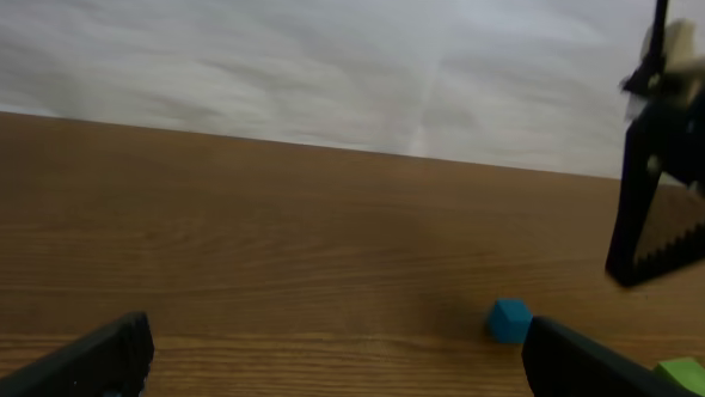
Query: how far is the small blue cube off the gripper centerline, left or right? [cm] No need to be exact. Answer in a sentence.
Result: Seen from the wrist camera, the small blue cube is offset from the fingertips by 14 centimetres to the right.
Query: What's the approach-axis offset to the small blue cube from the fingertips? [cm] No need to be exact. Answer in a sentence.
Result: The remaining forward travel before the fingers are even with the small blue cube is 19 centimetres.
